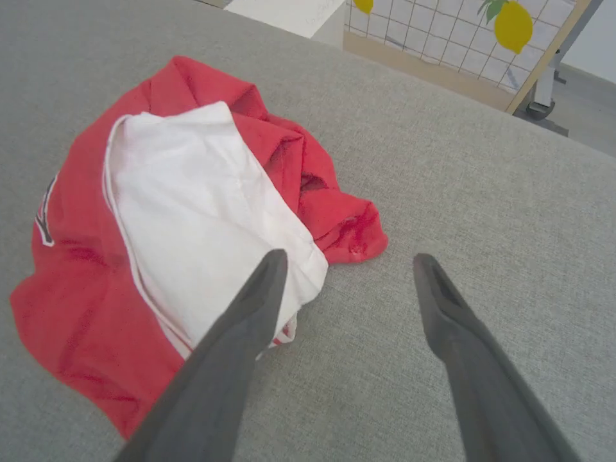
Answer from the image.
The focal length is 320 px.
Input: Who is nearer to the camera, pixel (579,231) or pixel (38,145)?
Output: pixel (579,231)
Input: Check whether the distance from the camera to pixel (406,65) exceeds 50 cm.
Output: yep
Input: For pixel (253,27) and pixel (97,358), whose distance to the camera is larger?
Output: pixel (253,27)
